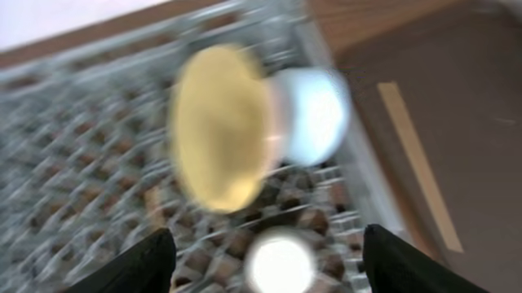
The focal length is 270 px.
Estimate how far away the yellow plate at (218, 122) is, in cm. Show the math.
Actual size: about 16.5 cm
Edge pixels: (218, 45), (218, 211)
Size in pixels = 211 - 45 = 166 px
Depth = focal length * actual size / size in pixels = 270 * 16.5 / 166 = 26.8 cm
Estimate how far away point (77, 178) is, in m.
0.37
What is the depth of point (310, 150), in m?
0.28
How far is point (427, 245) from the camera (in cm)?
33.0
